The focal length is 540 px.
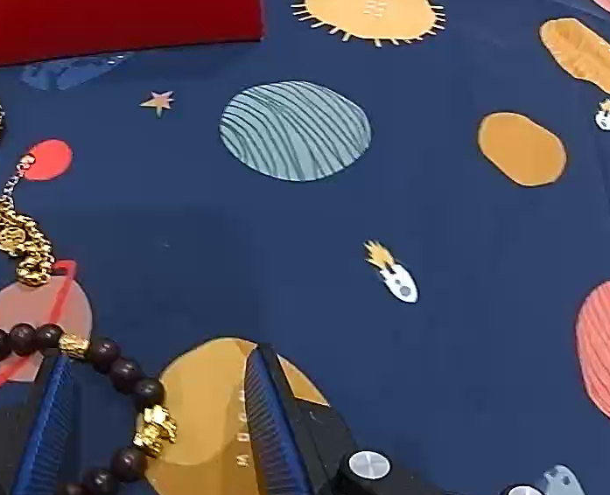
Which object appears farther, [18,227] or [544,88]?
[544,88]

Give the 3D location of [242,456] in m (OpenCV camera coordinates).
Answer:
(-0.012, 0.047, 0.116)

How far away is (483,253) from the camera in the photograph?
15.2cm

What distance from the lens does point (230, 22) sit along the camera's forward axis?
0.20 metres

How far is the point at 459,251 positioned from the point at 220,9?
12.7 centimetres

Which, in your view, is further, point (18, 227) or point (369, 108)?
point (369, 108)

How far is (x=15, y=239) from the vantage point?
15.0 centimetres

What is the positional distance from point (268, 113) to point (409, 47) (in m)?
0.07

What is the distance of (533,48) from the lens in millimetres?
221

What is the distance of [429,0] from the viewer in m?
0.24

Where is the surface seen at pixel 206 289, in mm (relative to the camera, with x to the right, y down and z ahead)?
(-26, 11, 142)

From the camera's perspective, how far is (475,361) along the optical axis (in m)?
0.13

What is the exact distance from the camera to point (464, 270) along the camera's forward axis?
149mm

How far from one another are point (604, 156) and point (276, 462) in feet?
0.54

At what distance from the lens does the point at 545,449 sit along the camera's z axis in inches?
4.64

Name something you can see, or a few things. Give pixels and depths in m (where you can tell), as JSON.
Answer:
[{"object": "bed cover", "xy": [460, 255], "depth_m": 0.152}, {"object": "bead bracelet", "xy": [23, 340]}]

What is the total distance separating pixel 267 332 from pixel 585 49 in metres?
0.21

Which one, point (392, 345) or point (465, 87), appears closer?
point (392, 345)
